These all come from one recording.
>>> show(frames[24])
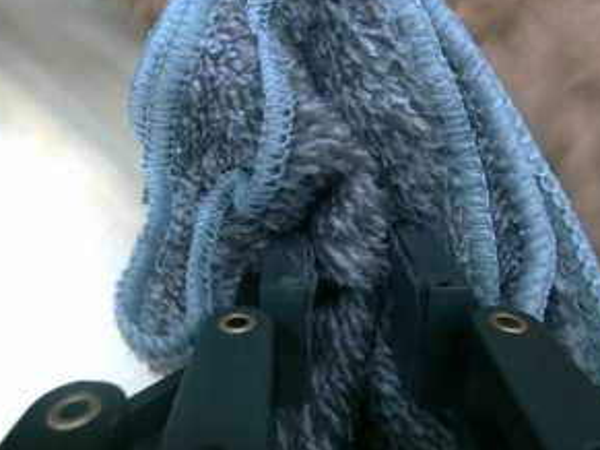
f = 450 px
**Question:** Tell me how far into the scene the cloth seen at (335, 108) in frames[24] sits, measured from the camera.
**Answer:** The cloth seen at (335, 108) in frames[24] is at a depth of 9.2 cm.

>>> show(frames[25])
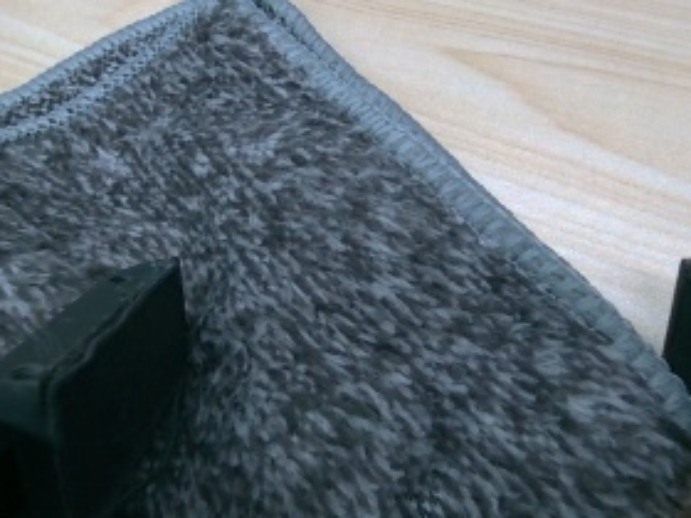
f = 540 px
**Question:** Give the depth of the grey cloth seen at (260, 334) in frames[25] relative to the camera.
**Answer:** The camera depth at the grey cloth seen at (260, 334) in frames[25] is 8.6 cm.

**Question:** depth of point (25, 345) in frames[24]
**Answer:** The estimated depth of point (25, 345) in frames[24] from the camera is 14.9 cm.

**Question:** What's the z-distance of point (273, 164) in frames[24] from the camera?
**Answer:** From where the picture was taken, point (273, 164) in frames[24] is about 8.6 cm away.

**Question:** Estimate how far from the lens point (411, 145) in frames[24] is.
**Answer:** The depth of point (411, 145) in frames[24] is 9.2 cm.

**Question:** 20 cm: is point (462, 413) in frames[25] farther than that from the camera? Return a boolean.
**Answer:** False

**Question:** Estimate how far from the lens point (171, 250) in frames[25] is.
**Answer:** Point (171, 250) in frames[25] appears at a camera distance of 9.6 cm.

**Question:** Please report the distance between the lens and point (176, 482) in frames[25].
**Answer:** From the lens, point (176, 482) in frames[25] is about 7.8 cm away.

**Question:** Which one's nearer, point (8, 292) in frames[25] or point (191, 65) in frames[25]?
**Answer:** Looking at point (8, 292) in frames[25] and point (191, 65) in frames[25], what sits nearer the lens is point (8, 292) in frames[25].

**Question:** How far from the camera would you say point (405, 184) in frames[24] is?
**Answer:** The camera's distance to point (405, 184) in frames[24] comes out to 9.3 cm.

